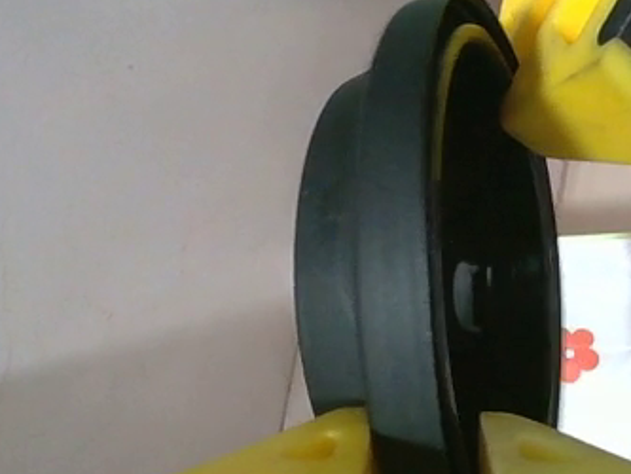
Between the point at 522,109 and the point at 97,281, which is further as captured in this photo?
the point at 97,281

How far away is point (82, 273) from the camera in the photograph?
1.069ft

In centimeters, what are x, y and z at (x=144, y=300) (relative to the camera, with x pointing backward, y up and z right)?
(-35.0, -2.8, -7.5)

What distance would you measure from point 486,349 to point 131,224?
232 millimetres

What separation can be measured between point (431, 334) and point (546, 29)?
66 mm

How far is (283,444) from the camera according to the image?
83 mm

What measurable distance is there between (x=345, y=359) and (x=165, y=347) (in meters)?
0.274

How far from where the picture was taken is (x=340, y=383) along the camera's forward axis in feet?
0.318

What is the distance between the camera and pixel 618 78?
10.4cm

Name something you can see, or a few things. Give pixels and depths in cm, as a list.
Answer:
- round black plastic lid [404,275]: 8.4 cm

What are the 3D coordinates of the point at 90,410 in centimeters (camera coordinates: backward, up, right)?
(-32.8, -7.1, -9.1)

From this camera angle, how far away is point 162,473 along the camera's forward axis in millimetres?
356

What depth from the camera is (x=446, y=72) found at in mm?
99

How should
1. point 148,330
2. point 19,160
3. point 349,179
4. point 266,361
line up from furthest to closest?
point 266,361, point 148,330, point 19,160, point 349,179

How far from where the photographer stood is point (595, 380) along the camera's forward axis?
0.323 meters

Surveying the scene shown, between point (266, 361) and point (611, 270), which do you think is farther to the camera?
point (266, 361)

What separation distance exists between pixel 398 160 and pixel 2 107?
25.1 cm

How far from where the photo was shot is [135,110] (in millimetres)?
347
